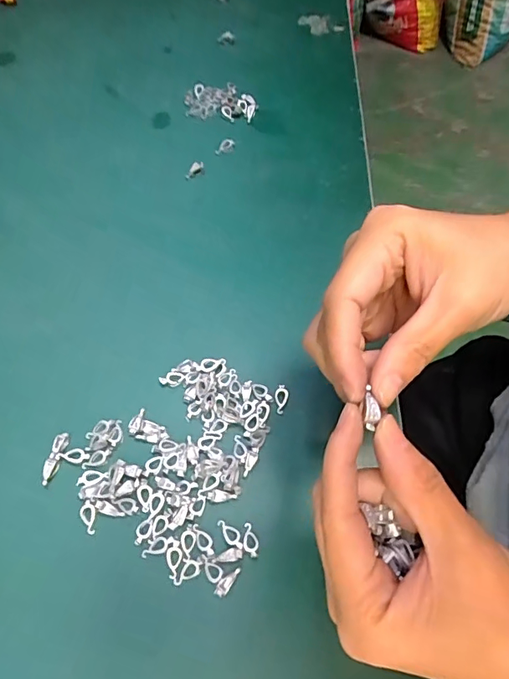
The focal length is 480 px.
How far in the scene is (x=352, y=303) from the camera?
186mm

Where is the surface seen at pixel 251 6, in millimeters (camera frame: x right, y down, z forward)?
(-3, -362, 525)

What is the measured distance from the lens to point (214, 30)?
0.494 meters

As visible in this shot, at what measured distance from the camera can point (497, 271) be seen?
0.194 metres

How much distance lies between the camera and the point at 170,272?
359mm

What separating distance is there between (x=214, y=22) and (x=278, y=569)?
520 millimetres

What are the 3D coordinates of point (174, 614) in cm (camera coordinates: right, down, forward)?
(-4.3, 14.9, 26.0)

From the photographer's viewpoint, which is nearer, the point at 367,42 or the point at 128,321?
the point at 128,321

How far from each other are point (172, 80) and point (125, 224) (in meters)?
0.174

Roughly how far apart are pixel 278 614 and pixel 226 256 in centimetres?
23.8

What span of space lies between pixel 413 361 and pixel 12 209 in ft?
1.095

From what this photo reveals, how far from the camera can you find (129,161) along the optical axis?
0.409 meters

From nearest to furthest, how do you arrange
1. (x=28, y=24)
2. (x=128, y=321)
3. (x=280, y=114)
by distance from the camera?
(x=128, y=321), (x=280, y=114), (x=28, y=24)

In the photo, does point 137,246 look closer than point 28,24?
Yes

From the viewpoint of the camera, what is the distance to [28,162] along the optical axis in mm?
400

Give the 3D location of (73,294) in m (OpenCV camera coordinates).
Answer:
(-0.130, -0.032, 0.346)

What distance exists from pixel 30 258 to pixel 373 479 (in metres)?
0.299

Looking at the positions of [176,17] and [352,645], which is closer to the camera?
[352,645]

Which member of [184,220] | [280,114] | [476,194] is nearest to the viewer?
[184,220]

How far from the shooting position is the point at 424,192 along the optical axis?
1412 millimetres

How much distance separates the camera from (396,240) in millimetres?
191

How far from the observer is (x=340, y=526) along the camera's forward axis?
17.0 centimetres

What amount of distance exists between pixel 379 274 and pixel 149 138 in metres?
0.309
